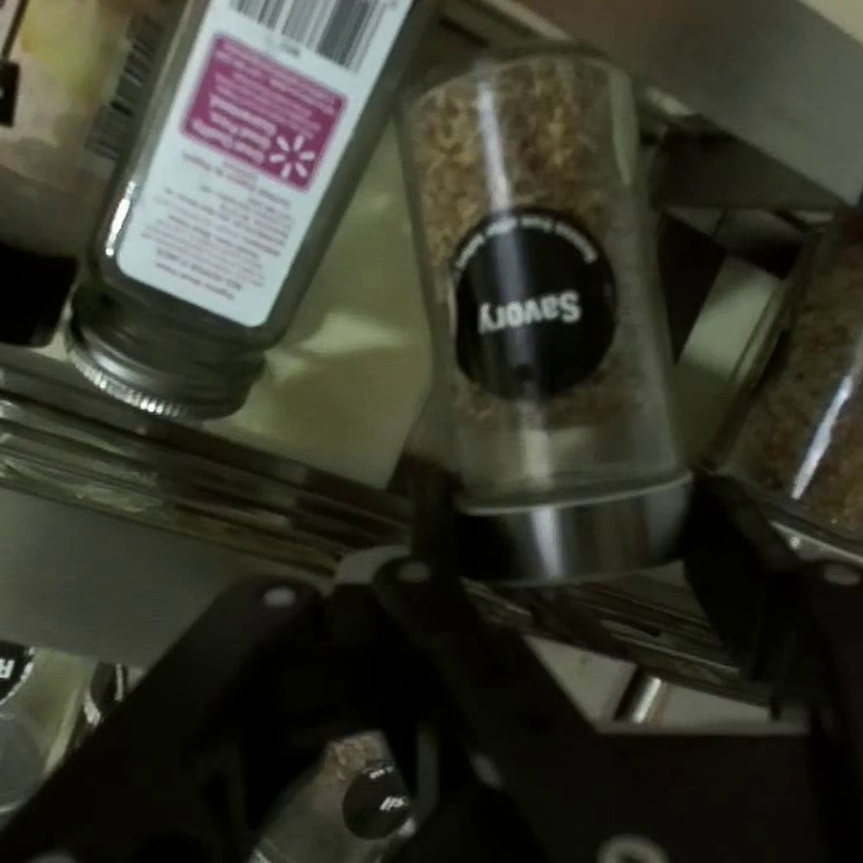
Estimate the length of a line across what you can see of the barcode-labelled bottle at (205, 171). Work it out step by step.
Physical size ≈ 4.0 cm
Opposite edges: (130, 139), (336, 228)
Size in pixels = sqrt((336 - 130)^2 + (228 - 139)^2) = 224 px
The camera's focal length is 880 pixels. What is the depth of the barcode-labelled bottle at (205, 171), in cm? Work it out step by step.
Depth = focal length * physical size / size in pixels = 880 * 4.0 / 224 = 15.7 cm
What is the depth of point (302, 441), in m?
0.235
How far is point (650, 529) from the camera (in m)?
0.145
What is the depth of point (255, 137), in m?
0.161
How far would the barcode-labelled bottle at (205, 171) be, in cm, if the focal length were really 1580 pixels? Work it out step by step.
Depth = focal length * physical size / size in pixels = 1580 * 4.0 / 224 = 28.2 cm
